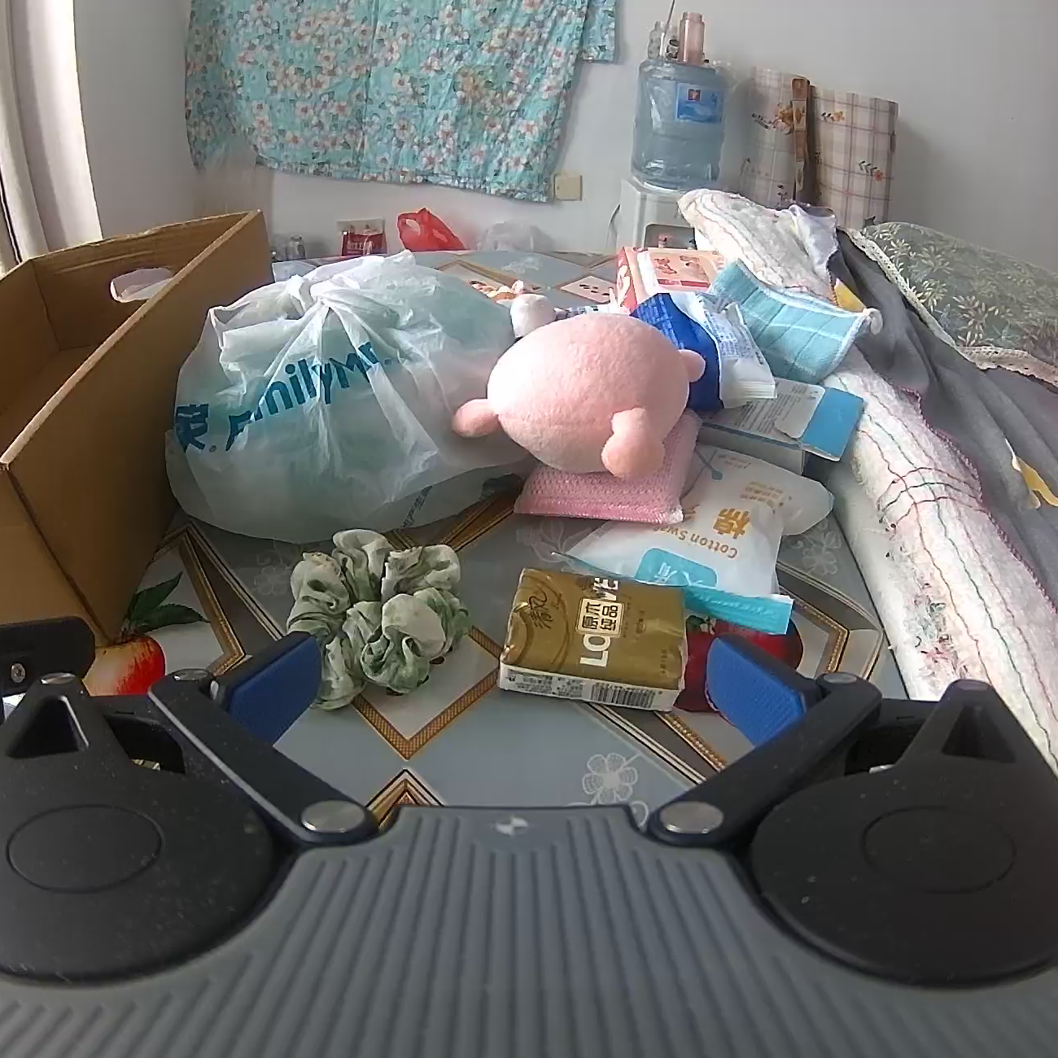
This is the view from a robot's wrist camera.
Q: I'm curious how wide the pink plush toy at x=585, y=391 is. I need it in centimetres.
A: Roughly 8.5 centimetres.
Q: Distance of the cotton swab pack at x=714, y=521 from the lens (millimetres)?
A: Around 269 millimetres.
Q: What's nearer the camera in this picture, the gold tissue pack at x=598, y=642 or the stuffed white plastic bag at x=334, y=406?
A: The gold tissue pack, it seems.
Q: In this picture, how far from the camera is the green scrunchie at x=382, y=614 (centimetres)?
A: 22.7 centimetres or so.
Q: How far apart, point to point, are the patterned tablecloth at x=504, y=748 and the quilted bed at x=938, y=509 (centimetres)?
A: 24.3 centimetres or so.
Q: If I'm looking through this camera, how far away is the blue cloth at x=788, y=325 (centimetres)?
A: Its depth is about 39.1 centimetres.
